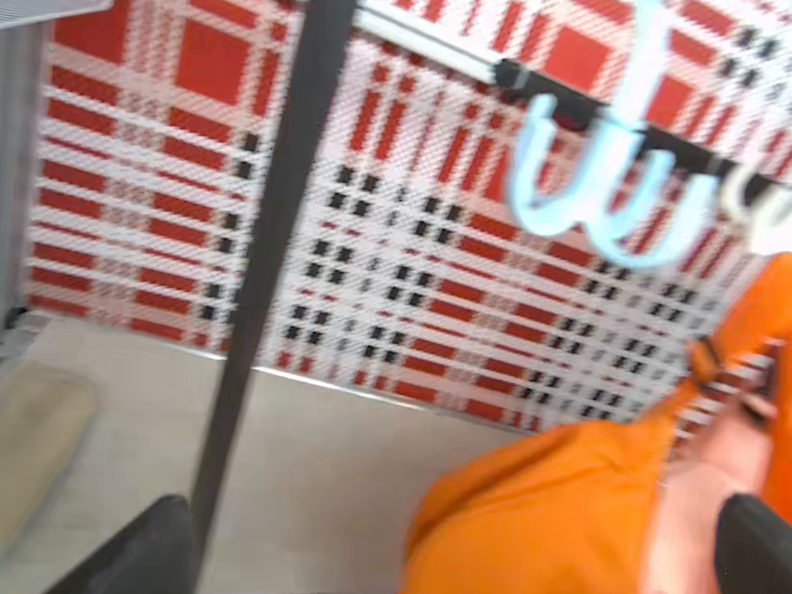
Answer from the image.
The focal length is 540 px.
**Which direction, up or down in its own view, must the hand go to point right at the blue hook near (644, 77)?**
up

